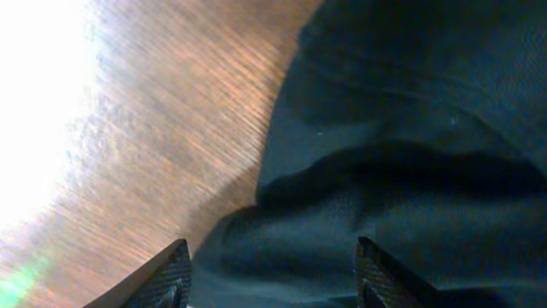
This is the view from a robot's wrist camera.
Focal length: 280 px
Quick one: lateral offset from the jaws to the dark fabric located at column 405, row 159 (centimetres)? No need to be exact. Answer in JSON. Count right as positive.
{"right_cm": 5}

